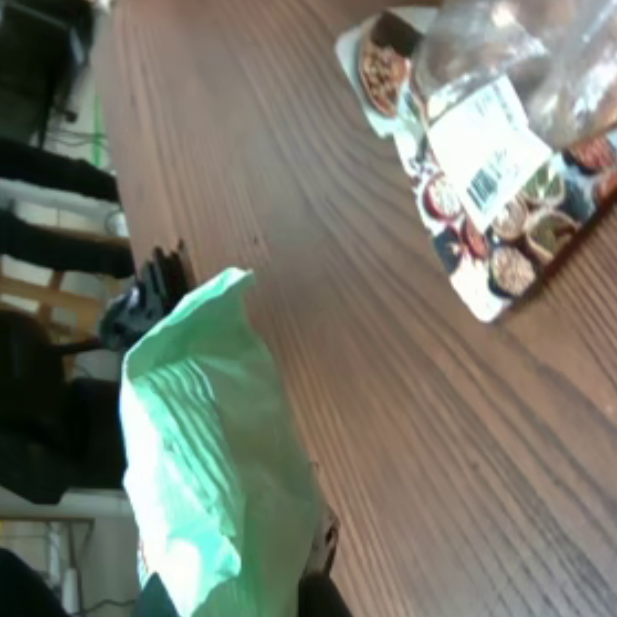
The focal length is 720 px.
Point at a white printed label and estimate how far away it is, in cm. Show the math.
Location: (489, 153)
Endpoints: (449, 178), (528, 130)
Size in pixels = sqrt((528 - 449)^2 + (178 - 130)^2) = 92 px
Physical size: about 3.5 cm
Depth = focal length * physical size / size in pixels = 720 * 3.5 / 92 = 27.4 cm
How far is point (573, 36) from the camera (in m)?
0.237
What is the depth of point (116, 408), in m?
0.396
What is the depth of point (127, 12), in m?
0.744
